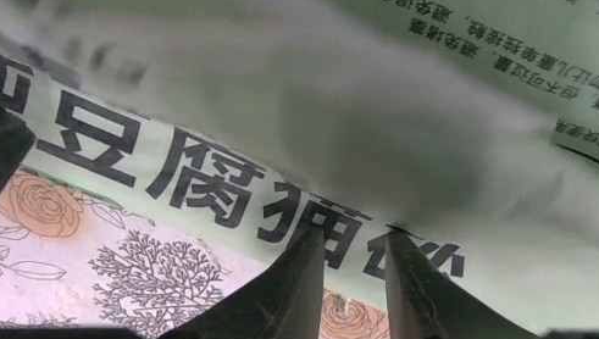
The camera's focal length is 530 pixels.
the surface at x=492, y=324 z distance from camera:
3.1 inches
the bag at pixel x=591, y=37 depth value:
3.3 inches
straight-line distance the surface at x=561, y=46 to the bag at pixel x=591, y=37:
0.2 inches
